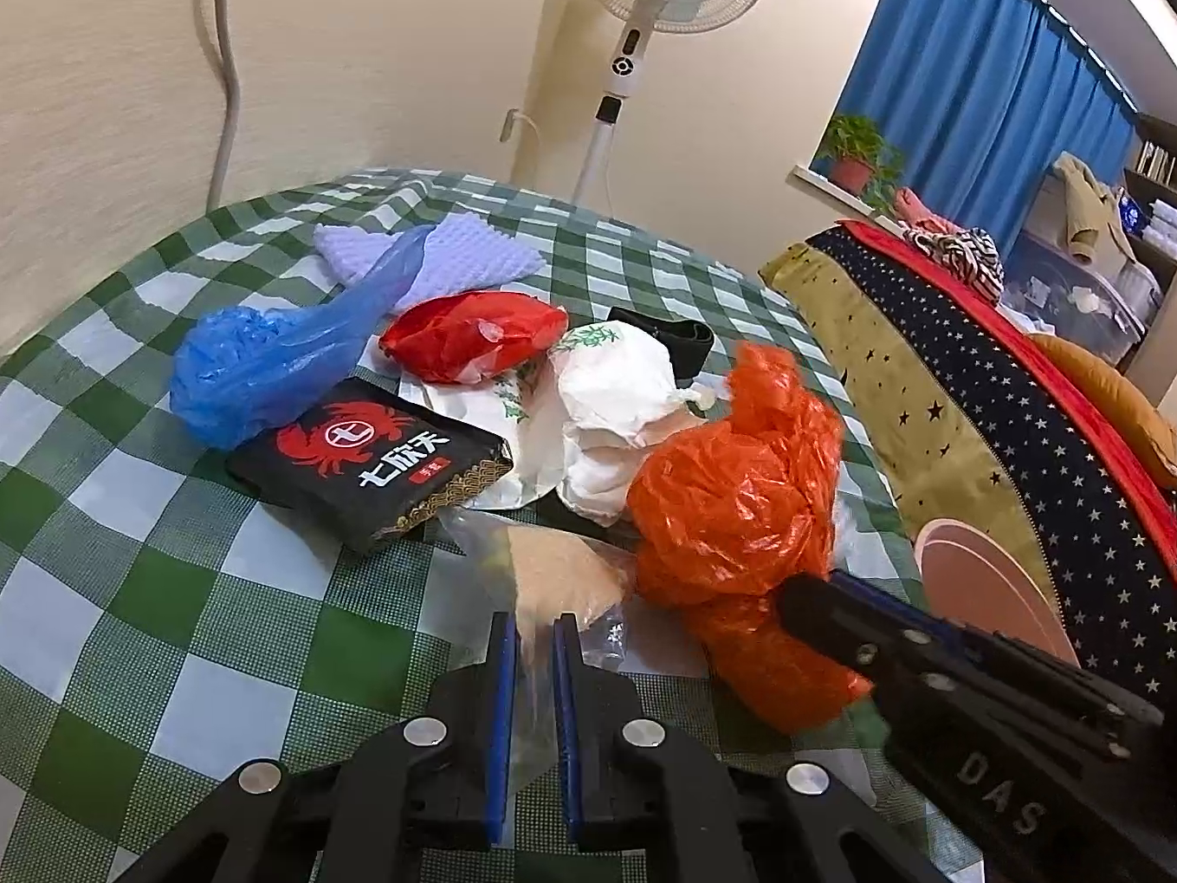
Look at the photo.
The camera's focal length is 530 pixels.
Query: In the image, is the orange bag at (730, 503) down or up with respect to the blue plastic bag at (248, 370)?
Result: down
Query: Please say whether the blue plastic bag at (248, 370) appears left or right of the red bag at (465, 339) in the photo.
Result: left
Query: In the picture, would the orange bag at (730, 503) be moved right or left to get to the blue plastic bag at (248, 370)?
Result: left
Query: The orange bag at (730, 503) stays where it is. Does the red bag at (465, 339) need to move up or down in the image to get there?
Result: down
